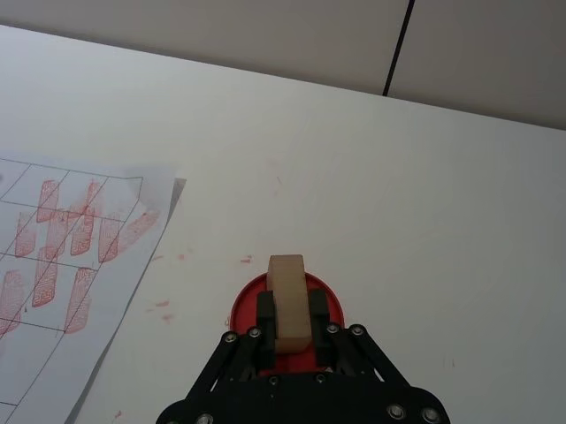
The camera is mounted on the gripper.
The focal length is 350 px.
distance camera the stamp @ (x=287, y=275)
Use a full sentence.
=> From where the picture was taken, the stamp @ (x=287, y=275) is about 0.173 meters away.
Please tell me the depth of the point at (x=311, y=215) as seen from the camera. Use a full sentence.
=> From the lens, the point at (x=311, y=215) is about 0.253 meters away.
Say the depth of the point at (x=57, y=124). Use a full sentence.
=> Looking through the camera, the point at (x=57, y=124) is about 0.287 meters away.
Which is closest to the camera between the point at (x=49, y=224) and the point at (x=533, y=124)? Use a full sentence.
=> Comparing how far the point at (x=49, y=224) and the point at (x=533, y=124) are from the camera, the nearer is the point at (x=49, y=224).
Is the point at (x=64, y=170) nearer the camera than the point at (x=103, y=74), or is it the reverse? Use a full sentence.
=> Looking at the point at (x=64, y=170) and the point at (x=103, y=74), what sits nearer the lens is the point at (x=64, y=170).
distance camera the point at (x=132, y=214)
Use a full sentence.
=> Seen from the camera, the point at (x=132, y=214) lies at a depth of 0.246 meters.
Distance, the point at (x=311, y=215) to the stamp @ (x=287, y=275)? Use a full sentence.
=> Measured point to point, the point at (x=311, y=215) and the stamp @ (x=287, y=275) are 0.087 meters apart.
